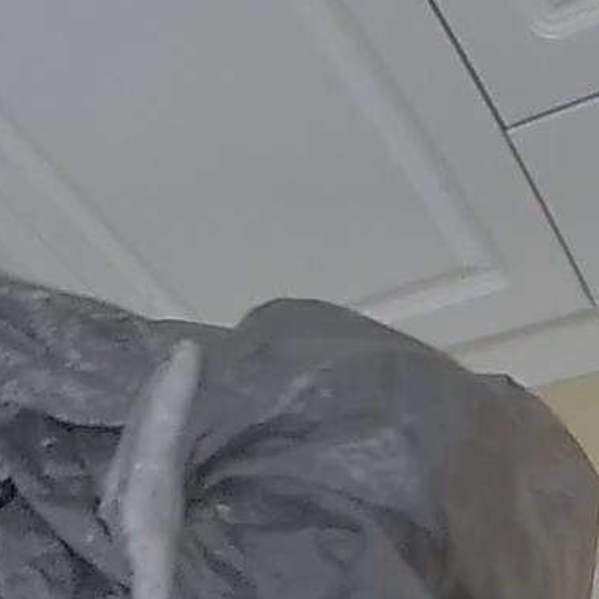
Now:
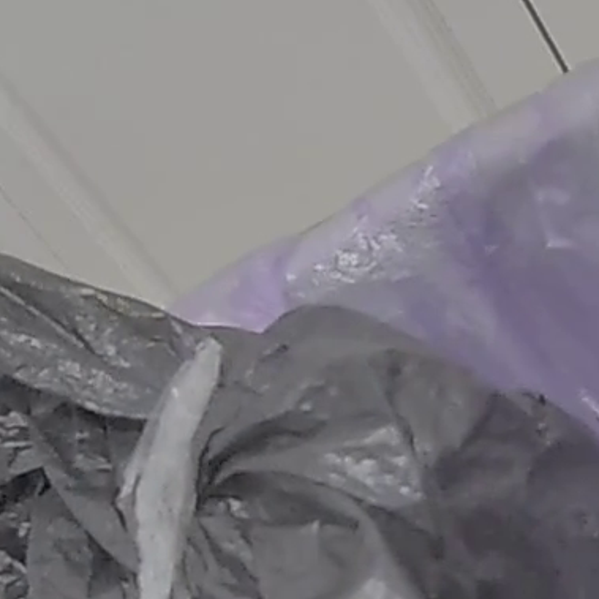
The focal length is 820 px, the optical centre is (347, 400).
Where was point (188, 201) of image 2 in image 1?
[233, 283]
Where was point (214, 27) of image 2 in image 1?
[265, 167]
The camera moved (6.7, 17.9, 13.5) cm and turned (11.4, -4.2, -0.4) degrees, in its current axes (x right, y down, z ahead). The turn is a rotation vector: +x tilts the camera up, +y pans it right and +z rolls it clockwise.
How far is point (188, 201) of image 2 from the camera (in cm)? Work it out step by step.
In image 1: (233, 283)
Lens distortion: small
Corrected for the turn = (233, 283) rotated by (-11.4, 4.2, 0.4) degrees = (295, 447)
Disparity in y = 447 − 201 = 246 px
Pixels from centre = 447 − 400 = 47 px
Depth = (focal length × move down − pixels from centre × move ahead) ÷ disparity = (820 × 17.9 − 47 × 13.5) ÷ 246 = (14678 − 634.5) ÷ 246 = 14043.5 ÷ 246 = 57.1 cm
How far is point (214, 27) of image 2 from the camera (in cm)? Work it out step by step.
In image 1: (265, 167)
Lens distortion: too large to triangulate
Depth ≈ 47.7 cm
